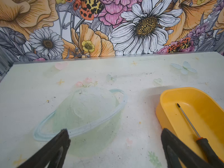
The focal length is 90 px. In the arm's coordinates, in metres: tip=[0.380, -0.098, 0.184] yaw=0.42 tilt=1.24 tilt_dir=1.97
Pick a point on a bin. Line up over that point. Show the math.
Bin: at (220, 116)
Going straight down, the gripper lands at: (109, 160)
Offset right in the image ≈ 0.292 m
Offset up in the image ≈ 0.083 m
Image right, in the arm's axes = (cos(yaw), sin(yaw)) = (cos(0.42), sin(0.42)) = (0.913, 0.408)
Image up, in the arm's axes = (-sin(yaw), cos(yaw)) = (-0.408, 0.913)
Move = offset right × image right + offset up × image up = 0.292 × (0.913, 0.408) + 0.083 × (-0.408, 0.913) = (0.233, 0.195) m
New position = tip + move = (0.380, -0.098) + (0.233, 0.195) = (0.613, 0.097) m
Length of the move = √(0.233² + 0.195²) = 0.304 m
Lined up to begin with (within 0.02 m)? 0.304 ≥ 0.02, so no
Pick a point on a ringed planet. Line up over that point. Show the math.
Ringed planet: at (84, 110)
Going straight down, the gripper lands at: (109, 160)
Offset right in the image ≈ -0.081 m
Offset up in the image ≈ 0.115 m
Image right, in the arm's axes = (cos(yaw), sin(yaw)) = (cos(0.42), sin(0.42)) = (0.913, 0.408)
Image up, in the arm's axes = (-sin(yaw), cos(yaw)) = (-0.408, 0.913)
Move = offset right × image right + offset up × image up = -0.081 × (0.913, 0.408) + 0.115 × (-0.408, 0.913) = (-0.121, 0.072) m
New position = tip + move = (0.380, -0.098) + (-0.121, 0.072) = (0.259, -0.026) m
Length of the move = √((-0.121)² + 0.072²) = 0.141 m
Lined up to begin with (within 0.02 m)? 0.141 ≥ 0.02, so no
